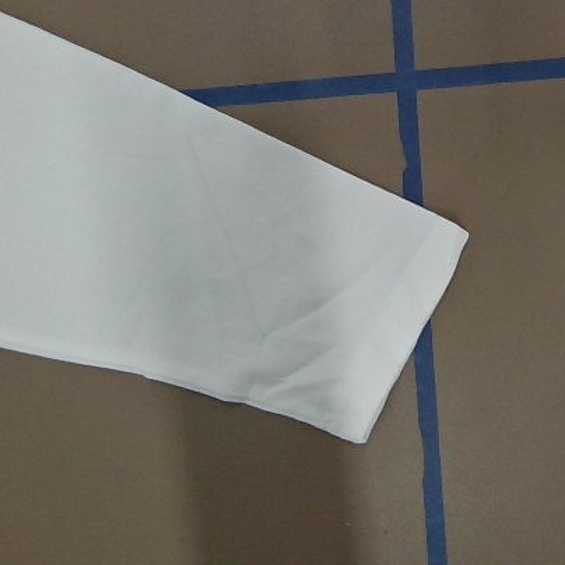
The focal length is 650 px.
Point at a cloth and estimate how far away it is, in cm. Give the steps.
Location: (115, 225)
Endpoints: (82, 363), (197, 103)
Span in the image = √((197 - 82)² + (363 - 103)²) = 284 px
Physical span ≈ 15.0 cm
Depth = focal length × physical span / span in the image = 650 × 15.0 / 284 = 34.3 cm
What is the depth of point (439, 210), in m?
0.33
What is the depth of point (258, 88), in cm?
33.5
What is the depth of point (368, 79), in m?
0.33
